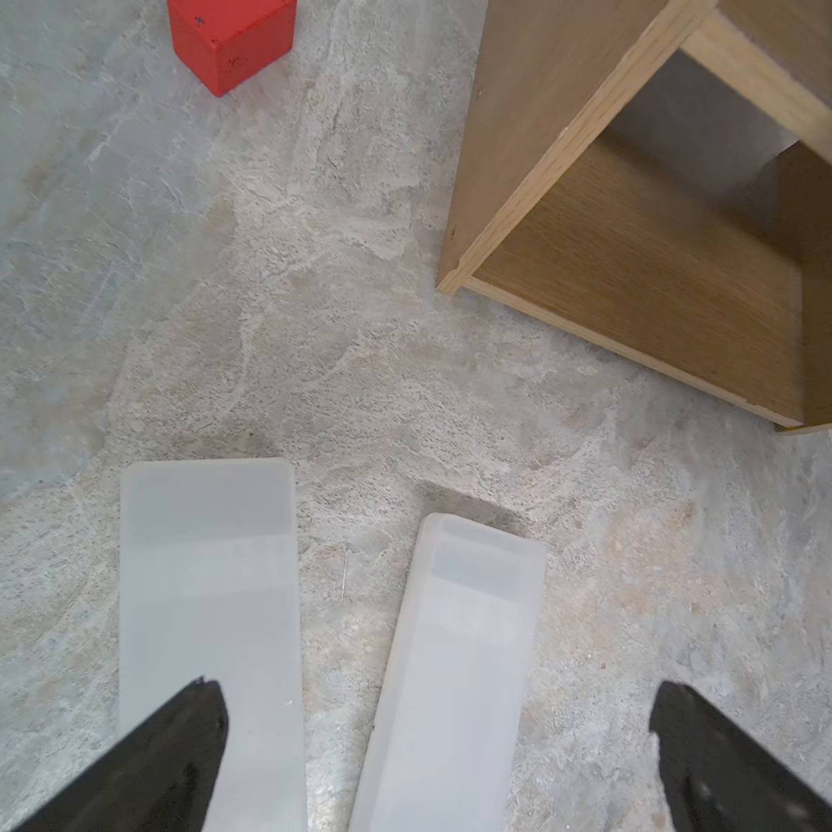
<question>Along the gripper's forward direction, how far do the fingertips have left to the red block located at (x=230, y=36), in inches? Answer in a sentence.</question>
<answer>Counting only the direction the gripper points, the red block located at (x=230, y=36) is ahead of the jaw tips by 8.4 inches.</answer>
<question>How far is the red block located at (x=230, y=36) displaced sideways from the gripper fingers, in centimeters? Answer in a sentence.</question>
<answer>Laterally, the red block located at (x=230, y=36) lies away from the gripper tips by 9.9 centimeters to the left.</answer>
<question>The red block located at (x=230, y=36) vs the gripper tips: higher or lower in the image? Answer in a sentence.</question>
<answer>In the image, the red block located at (x=230, y=36) appears higher than the gripper tips.</answer>
